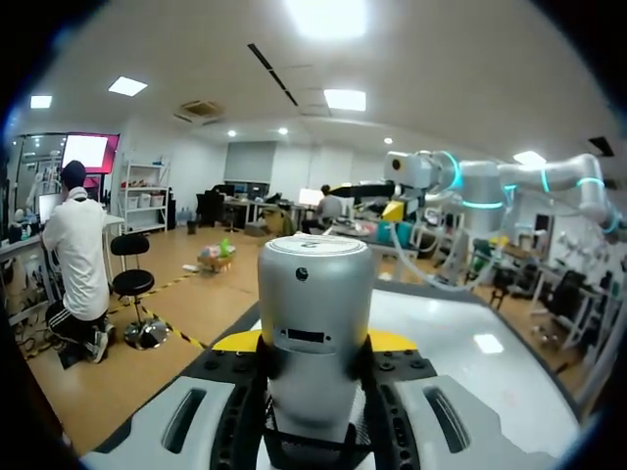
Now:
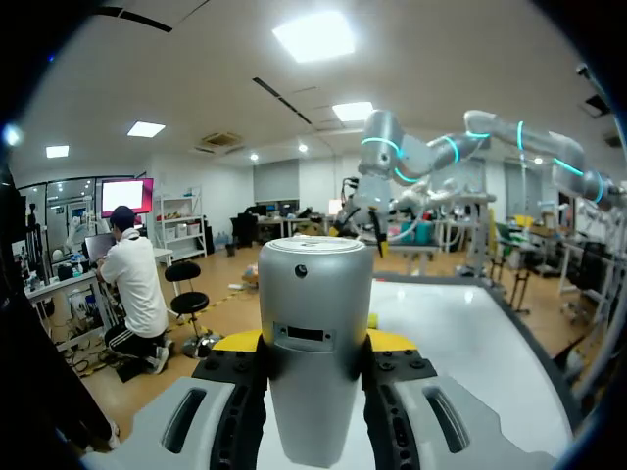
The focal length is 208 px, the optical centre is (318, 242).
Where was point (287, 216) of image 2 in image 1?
[255, 200]
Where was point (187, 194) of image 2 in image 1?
[156, 162]
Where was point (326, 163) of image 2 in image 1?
[304, 150]
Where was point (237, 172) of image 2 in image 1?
[211, 147]
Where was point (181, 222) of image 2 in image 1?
[146, 192]
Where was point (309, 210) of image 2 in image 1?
[278, 195]
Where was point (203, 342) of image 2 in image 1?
[146, 329]
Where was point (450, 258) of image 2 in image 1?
[419, 264]
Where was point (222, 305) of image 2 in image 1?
[173, 288]
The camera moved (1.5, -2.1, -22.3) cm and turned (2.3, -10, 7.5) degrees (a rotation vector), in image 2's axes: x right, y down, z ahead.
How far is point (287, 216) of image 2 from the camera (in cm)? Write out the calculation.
Same point in image 1: (255, 200)
Lens distortion: small
Corrected for the turn = (255, 200) rotated by (-2.3, 10, -7.5) degrees = (289, 216)
Parallax in x = 289 − 287 = 2 px, too small to triangulate
Depth by eye ≈ 533.6 cm
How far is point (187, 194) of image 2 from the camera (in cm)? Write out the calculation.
Same point in image 1: (156, 162)
Lens distortion: too large to triangulate
Depth by eye ≈ 419.8 cm
